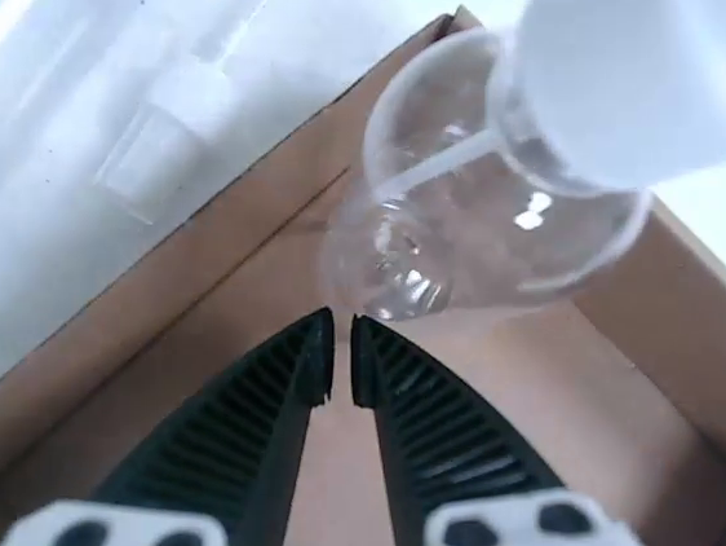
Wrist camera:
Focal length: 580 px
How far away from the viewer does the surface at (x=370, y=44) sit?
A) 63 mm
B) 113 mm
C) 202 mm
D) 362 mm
C
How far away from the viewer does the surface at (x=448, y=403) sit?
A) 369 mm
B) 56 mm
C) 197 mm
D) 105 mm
D
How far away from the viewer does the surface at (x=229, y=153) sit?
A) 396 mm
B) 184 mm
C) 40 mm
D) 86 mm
B
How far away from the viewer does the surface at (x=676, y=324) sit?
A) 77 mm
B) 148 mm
B
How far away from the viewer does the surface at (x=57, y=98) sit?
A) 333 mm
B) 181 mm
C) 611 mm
B
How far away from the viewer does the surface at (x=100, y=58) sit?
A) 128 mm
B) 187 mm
B
